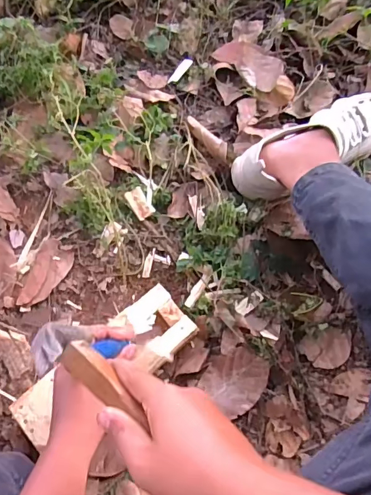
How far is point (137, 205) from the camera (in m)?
0.744
